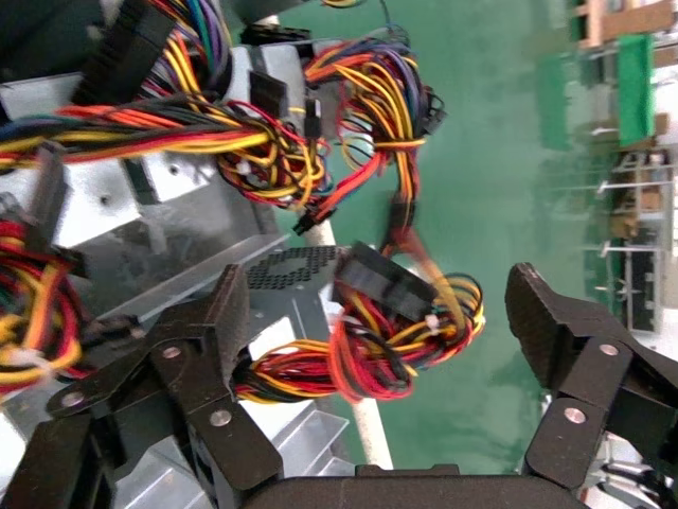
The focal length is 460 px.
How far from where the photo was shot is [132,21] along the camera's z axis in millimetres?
174

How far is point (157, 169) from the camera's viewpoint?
20.9 centimetres

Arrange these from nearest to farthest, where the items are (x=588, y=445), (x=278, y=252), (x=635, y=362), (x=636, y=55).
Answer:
(x=588, y=445)
(x=635, y=362)
(x=278, y=252)
(x=636, y=55)

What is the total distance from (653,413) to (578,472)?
0.119 ft

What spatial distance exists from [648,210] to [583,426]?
5.361 m

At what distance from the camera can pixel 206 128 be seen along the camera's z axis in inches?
7.11

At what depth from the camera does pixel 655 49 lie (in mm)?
4042

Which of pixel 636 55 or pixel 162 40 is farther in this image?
pixel 636 55

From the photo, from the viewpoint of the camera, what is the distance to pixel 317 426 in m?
0.504

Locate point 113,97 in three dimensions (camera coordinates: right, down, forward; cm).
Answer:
(-8.8, -6.2, 18.3)

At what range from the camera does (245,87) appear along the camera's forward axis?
0.238 meters

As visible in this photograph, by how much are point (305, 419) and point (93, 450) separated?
432mm

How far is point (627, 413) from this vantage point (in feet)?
0.320

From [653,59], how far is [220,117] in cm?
504.6

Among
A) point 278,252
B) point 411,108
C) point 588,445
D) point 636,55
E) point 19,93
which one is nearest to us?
point 588,445

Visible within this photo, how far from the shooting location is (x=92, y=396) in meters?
0.094

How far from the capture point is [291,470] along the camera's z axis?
47.8 cm

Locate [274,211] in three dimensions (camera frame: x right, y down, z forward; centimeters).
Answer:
(-6.0, -4.0, 43.9)

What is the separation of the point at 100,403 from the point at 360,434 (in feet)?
1.598

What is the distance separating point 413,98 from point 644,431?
0.230m

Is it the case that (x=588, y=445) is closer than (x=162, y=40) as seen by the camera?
Yes

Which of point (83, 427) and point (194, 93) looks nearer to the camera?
point (83, 427)

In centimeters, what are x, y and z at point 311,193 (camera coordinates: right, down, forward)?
(-1.4, -3.3, 24.9)
